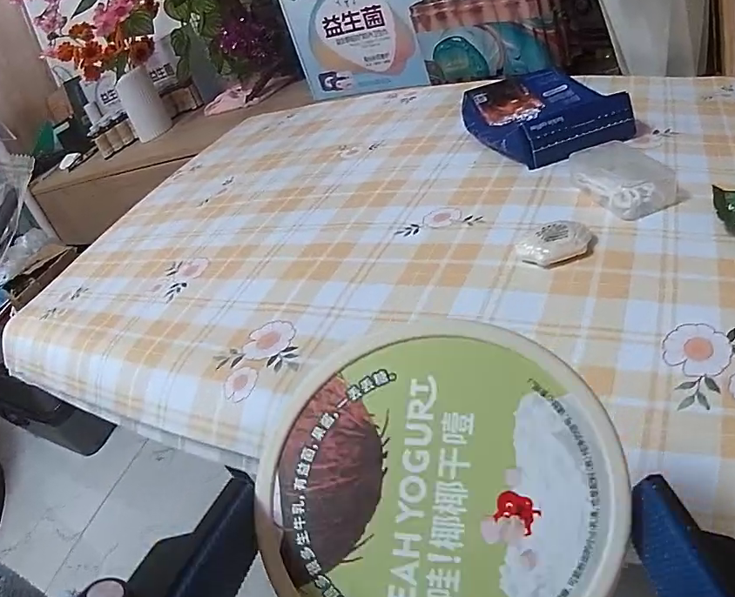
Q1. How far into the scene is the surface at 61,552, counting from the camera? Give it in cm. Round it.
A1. That's 91cm.

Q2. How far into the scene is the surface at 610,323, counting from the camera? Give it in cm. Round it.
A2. About 28cm from the camera.

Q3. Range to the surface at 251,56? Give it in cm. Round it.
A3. The depth is 115cm.

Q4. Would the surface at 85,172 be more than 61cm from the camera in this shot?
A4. Yes

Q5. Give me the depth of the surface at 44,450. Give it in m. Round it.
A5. The camera is 1.20m from the surface at 44,450.

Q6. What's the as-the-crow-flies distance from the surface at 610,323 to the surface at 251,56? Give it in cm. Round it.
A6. Roughly 113cm in a straight line.

